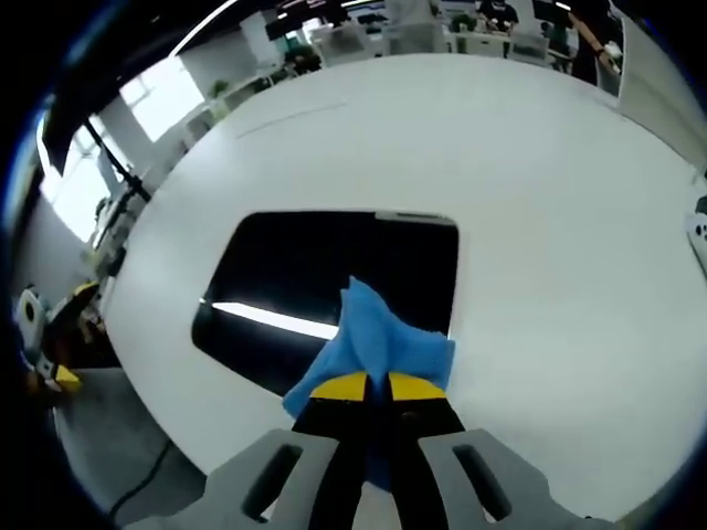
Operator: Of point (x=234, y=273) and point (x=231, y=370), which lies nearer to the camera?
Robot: The nearer one is point (x=231, y=370).
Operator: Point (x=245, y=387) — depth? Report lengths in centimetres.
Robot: I'd say 14.9 centimetres.
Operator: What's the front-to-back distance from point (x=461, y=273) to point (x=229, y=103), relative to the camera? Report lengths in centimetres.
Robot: Just about 240.1 centimetres.
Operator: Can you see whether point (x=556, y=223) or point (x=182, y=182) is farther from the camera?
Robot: The more distant is point (x=182, y=182).
